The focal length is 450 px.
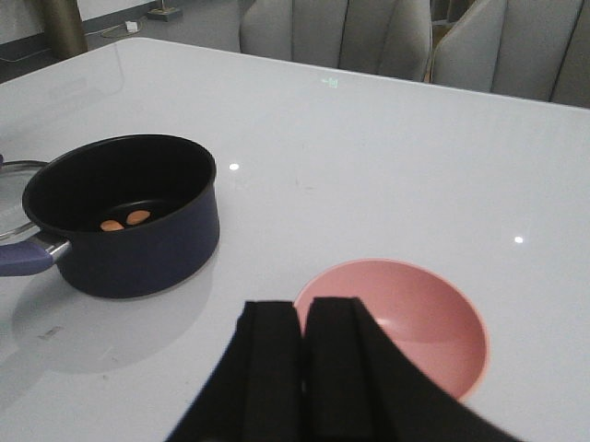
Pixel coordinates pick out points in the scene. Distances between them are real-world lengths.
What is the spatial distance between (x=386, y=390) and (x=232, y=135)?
24.58 inches

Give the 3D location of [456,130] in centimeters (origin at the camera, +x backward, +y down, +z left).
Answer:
(-67.2, -11.8, -24.2)

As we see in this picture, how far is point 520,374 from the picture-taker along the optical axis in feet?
1.14

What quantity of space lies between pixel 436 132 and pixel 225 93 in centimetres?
37.1

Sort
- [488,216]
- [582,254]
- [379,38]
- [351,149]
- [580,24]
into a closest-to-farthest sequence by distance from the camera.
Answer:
[582,254] → [488,216] → [351,149] → [580,24] → [379,38]

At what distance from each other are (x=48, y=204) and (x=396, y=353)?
1.389 ft

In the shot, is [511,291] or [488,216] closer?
[511,291]

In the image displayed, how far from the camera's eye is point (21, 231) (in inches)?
19.69

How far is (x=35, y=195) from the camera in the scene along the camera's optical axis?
41.4 cm

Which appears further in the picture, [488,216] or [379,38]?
[379,38]

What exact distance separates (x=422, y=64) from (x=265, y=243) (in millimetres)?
688

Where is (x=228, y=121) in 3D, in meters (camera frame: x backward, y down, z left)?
(-0.719, -0.141, 0.102)

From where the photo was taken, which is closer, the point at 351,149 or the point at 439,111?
the point at 351,149

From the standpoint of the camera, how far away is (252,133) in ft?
2.24

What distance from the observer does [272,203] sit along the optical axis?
0.54 metres

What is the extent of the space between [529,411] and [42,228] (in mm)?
394

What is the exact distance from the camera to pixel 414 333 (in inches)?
14.36

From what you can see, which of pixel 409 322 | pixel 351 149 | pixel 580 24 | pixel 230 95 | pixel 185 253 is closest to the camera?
pixel 409 322

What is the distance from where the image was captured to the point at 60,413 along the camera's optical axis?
33.1 cm

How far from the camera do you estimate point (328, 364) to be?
95mm

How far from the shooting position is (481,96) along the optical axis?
766 mm

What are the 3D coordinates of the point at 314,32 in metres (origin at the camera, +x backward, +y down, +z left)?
(-1.169, -0.455, -0.057)

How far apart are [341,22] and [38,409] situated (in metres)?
1.07
